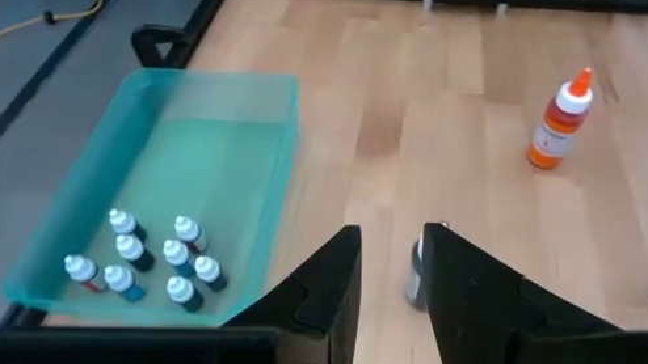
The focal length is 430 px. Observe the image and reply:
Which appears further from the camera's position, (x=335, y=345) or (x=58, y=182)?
(x=58, y=182)

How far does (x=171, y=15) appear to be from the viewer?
84.10 inches

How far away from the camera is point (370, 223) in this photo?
411mm

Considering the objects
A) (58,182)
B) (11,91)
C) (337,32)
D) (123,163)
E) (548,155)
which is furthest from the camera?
(11,91)

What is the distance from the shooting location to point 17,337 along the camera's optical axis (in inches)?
1.45

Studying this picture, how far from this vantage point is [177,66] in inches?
21.75

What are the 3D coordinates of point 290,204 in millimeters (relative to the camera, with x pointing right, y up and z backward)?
(-33, -23, -432)

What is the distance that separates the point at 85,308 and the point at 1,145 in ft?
5.714

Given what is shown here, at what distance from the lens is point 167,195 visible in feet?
1.476

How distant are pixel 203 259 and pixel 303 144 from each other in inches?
6.97

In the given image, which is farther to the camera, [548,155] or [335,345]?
[548,155]

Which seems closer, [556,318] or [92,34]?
[556,318]

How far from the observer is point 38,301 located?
327mm

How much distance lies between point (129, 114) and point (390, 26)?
35.6 cm

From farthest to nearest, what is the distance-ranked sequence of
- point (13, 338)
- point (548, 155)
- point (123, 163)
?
point (123, 163) > point (548, 155) > point (13, 338)

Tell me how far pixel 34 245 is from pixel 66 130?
158.7 centimetres

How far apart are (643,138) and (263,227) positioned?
42.0cm

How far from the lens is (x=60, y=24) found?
215.4cm

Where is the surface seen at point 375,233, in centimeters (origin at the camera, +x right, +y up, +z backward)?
(5.0, -4.9, -40.4)

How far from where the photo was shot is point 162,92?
48.5cm

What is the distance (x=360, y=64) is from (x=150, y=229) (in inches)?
12.45

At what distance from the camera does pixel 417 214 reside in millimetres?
412

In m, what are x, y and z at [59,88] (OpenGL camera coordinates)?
(-1.121, 0.401, -1.871)
